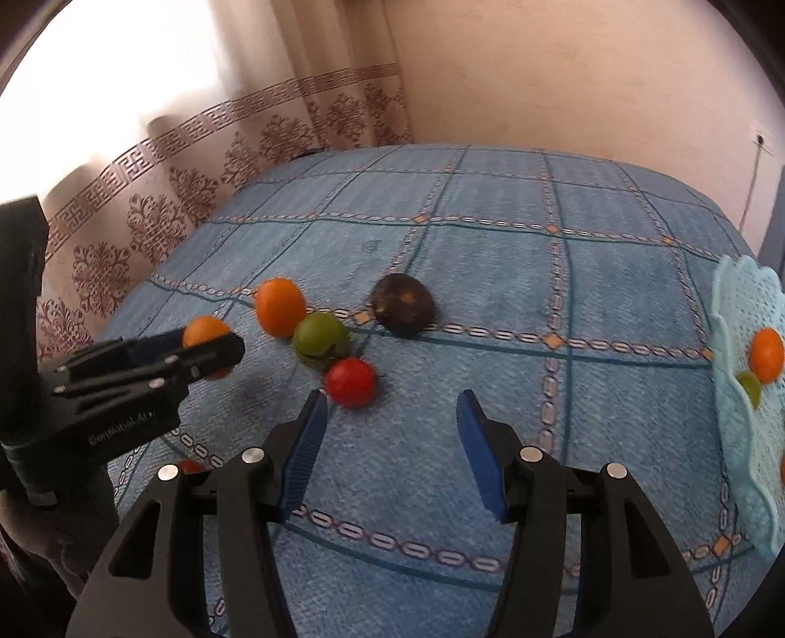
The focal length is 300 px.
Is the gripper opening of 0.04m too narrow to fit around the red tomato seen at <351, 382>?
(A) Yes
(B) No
B

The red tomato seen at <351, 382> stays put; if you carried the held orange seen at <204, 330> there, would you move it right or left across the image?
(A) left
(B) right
B

